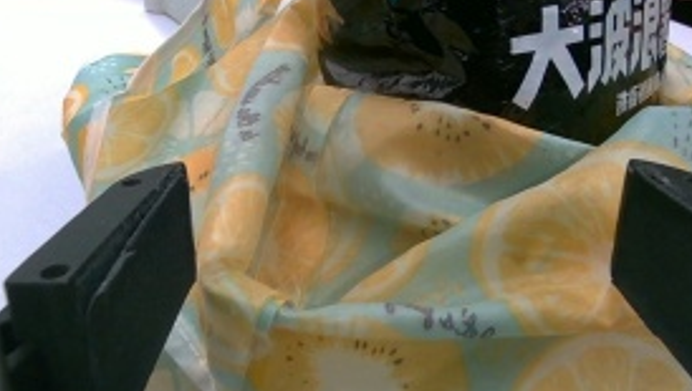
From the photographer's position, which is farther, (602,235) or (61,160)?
(61,160)

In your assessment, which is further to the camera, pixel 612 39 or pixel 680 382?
pixel 612 39

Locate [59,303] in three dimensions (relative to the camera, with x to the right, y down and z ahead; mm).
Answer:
(-32, 12, 62)

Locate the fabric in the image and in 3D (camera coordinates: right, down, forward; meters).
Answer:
(410, 283), at (0.014, 0.019, 0.120)

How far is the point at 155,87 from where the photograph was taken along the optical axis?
6.33 inches

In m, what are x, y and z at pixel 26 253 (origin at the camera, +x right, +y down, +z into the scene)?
(-0.125, 0.023, 0.217)

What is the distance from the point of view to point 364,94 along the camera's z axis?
140 mm

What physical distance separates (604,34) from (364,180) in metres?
0.068

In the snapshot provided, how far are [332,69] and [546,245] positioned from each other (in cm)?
8.0

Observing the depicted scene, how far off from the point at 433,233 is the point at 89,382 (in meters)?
0.079

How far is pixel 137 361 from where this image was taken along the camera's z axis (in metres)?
0.077

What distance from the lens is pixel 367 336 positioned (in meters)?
0.105

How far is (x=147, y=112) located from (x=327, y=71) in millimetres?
53

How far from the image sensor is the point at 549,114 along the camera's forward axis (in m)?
0.125

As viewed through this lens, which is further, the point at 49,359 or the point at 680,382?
the point at 680,382

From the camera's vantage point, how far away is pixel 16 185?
0.245 meters

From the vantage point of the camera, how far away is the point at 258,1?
0.221 metres

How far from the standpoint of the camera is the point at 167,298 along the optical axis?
0.087 meters
